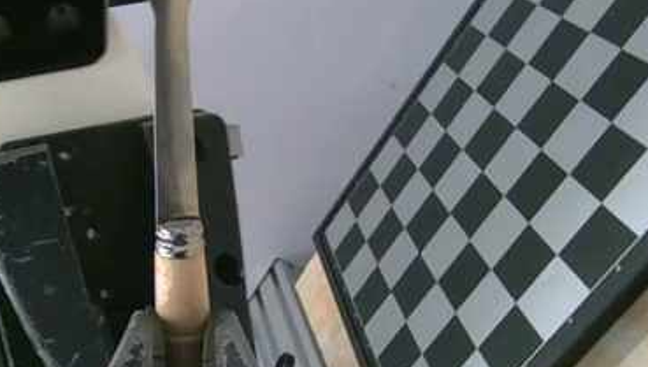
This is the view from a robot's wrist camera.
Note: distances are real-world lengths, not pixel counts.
* **straight-line distance pixel (610, 243) to pixel (144, 187):** 28.2 centimetres
* **pixel (610, 243) depth estimate:** 40.7 centimetres
* **depth at pixel (25, 20):** 18.8 centimetres
* **Euclidean pixel (25, 20)–pixel (596, 14):** 39.9 centimetres
* **direct distance pixel (596, 2)–pixel (483, 325):** 21.5 centimetres
* **farther from camera (pixel (260, 287) vs pixel (596, 2)):** pixel (260, 287)
